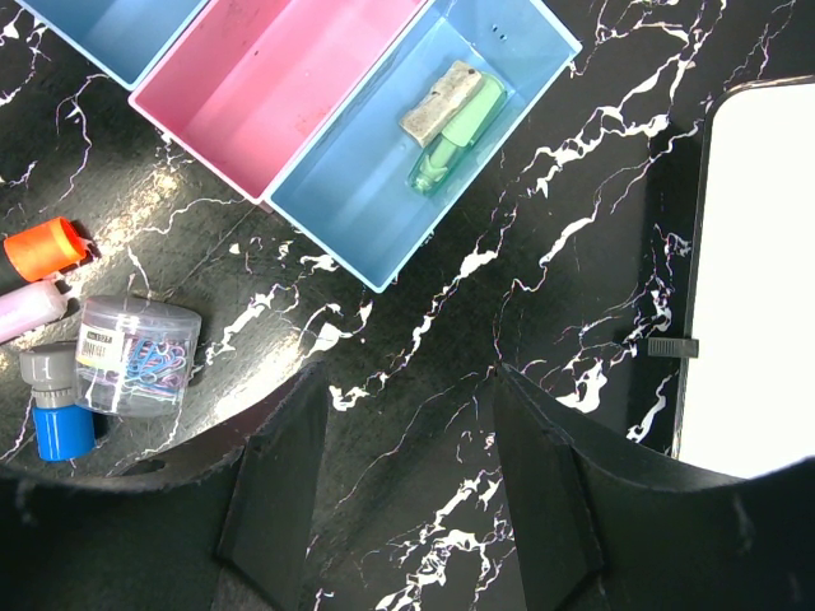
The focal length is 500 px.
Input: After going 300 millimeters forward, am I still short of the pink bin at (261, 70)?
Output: No
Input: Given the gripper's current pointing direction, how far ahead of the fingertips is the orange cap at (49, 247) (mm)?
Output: 125 millimeters
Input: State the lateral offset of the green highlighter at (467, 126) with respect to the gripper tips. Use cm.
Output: 3.7 centimeters to the right
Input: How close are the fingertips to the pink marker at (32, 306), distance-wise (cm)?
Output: 25.4 centimeters
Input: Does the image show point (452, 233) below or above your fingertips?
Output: Above
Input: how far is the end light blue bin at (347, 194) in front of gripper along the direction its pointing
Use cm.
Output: 17.7 centimeters
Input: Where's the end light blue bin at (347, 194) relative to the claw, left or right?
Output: Left
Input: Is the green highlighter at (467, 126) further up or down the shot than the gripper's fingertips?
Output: Up
